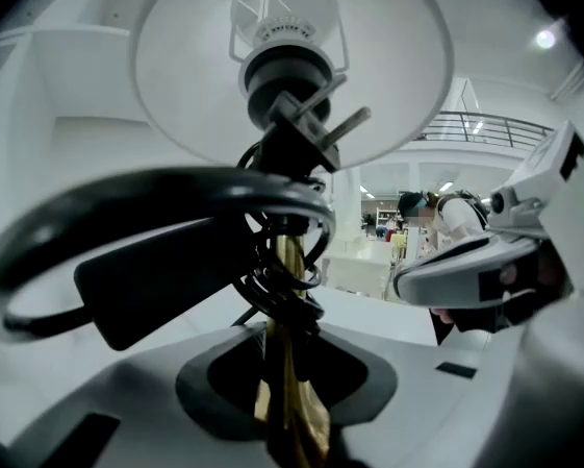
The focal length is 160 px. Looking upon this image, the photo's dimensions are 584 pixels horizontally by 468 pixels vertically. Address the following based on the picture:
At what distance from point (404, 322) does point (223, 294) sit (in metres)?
0.56

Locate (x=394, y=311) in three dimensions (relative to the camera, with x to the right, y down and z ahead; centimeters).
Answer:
(31.2, 22.9, 40.2)

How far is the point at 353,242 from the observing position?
1.22 metres

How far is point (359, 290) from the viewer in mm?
1032

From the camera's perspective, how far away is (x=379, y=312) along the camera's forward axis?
0.41 meters

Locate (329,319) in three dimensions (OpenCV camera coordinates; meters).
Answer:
(0.103, 0.229, 0.385)

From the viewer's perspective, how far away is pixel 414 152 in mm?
2952

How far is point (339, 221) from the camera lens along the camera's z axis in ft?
4.22

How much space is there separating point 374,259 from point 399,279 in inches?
39.23

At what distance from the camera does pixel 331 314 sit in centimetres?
40.8

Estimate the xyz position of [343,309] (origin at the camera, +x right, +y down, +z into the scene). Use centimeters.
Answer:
(15.5, 22.3, 43.2)

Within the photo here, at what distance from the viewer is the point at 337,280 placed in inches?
44.24

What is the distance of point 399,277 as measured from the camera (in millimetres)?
112

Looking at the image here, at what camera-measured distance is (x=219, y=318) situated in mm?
352
